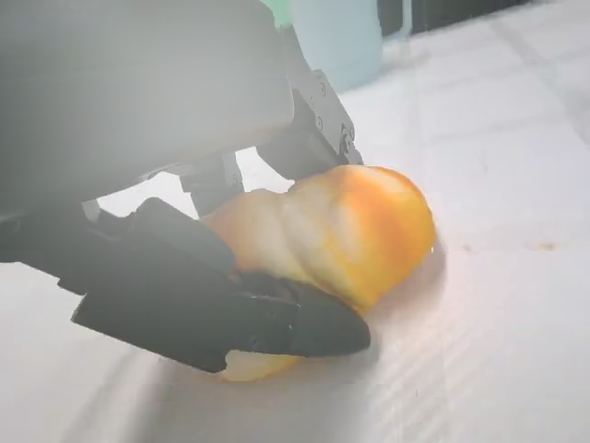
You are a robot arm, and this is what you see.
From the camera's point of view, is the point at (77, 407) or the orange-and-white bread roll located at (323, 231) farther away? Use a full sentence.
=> Comparing the point at (77, 407) and the orange-and-white bread roll located at (323, 231), the more distant object is the point at (77, 407).
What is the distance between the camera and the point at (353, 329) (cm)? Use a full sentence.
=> In this image, the depth of the point at (353, 329) is roughly 10.9 cm.
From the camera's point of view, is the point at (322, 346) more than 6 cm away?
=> Yes
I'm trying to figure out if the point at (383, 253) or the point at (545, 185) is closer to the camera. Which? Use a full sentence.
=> Measured from the camera, the closer of the point at (383, 253) and the point at (545, 185) is the point at (383, 253).
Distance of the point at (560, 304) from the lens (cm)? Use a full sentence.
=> Along the camera's viewing axis, the point at (560, 304) is 11.2 cm out.
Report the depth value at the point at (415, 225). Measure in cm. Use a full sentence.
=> The distance between the lens and the point at (415, 225) is 12.6 cm.
